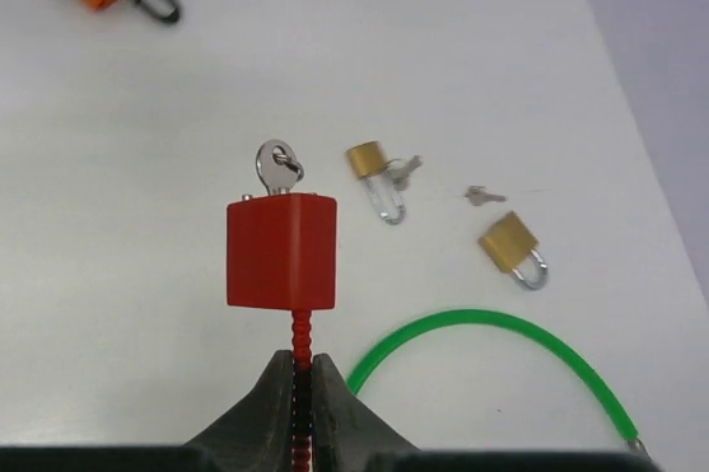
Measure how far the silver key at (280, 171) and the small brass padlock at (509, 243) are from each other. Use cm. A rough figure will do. about 36 cm
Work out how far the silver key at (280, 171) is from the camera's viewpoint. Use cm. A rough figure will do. about 14 cm
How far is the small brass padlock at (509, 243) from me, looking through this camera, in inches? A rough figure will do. about 17 in
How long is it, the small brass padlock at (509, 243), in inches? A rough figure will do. about 3 in
